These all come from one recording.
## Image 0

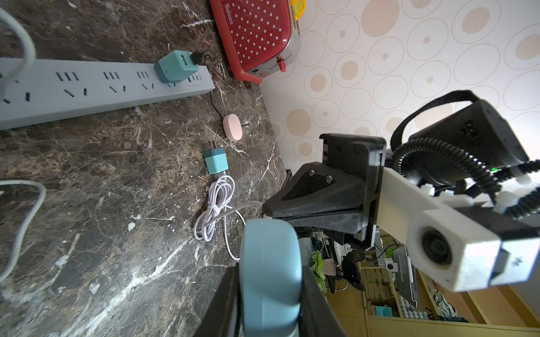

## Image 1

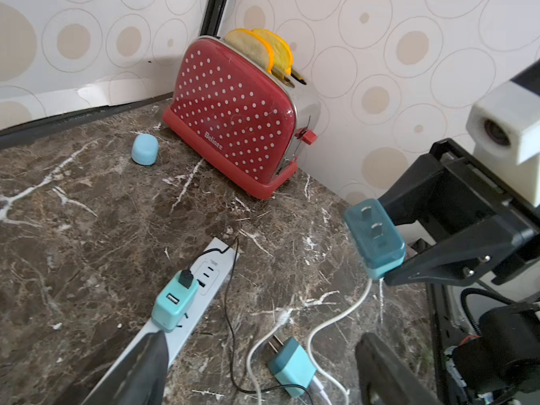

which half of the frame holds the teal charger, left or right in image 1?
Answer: left
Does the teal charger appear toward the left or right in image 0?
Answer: left
